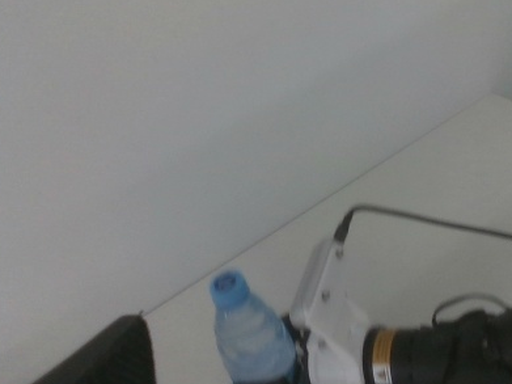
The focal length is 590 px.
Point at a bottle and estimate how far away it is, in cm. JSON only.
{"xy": [256, 345], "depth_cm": 49.6}
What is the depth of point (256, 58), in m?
0.653
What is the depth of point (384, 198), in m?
0.820
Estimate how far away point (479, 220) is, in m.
0.756
